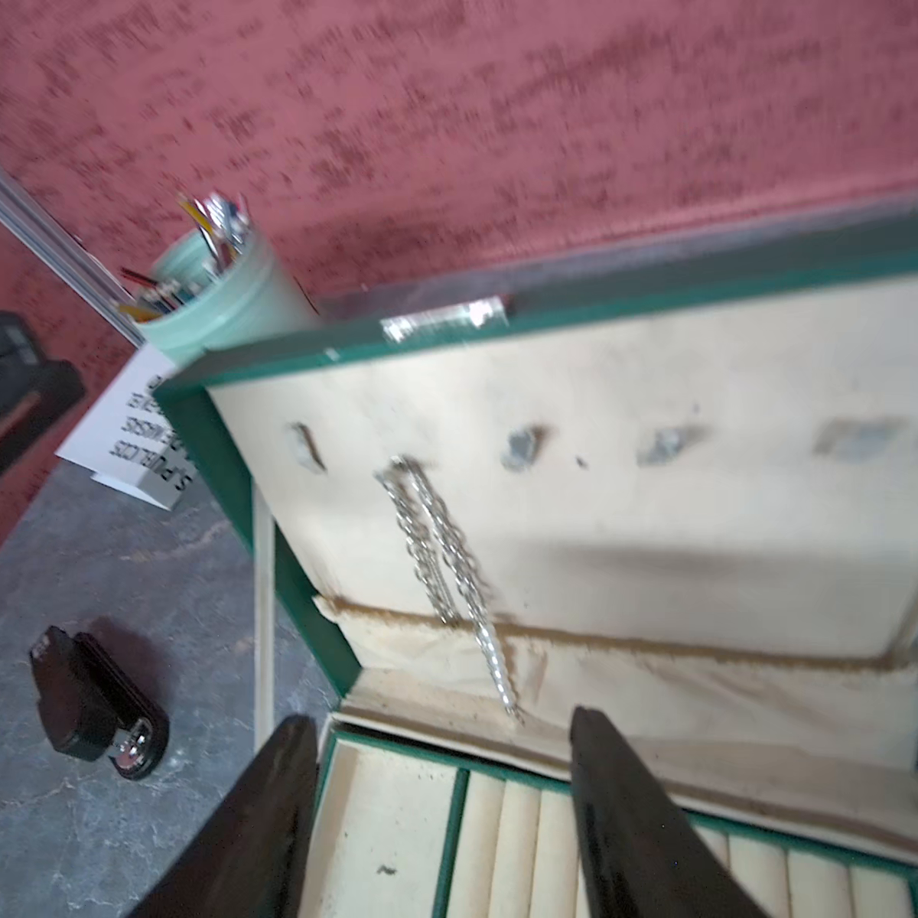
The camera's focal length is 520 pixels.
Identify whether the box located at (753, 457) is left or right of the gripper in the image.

Right.

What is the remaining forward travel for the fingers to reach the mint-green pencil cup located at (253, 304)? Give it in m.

0.290 m.

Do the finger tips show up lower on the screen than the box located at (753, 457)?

Yes.

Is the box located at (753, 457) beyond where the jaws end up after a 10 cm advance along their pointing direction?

No.

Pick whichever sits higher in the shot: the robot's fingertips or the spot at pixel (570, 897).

The robot's fingertips.

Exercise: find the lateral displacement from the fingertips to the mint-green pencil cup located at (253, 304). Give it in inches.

Left: 5.0 in.

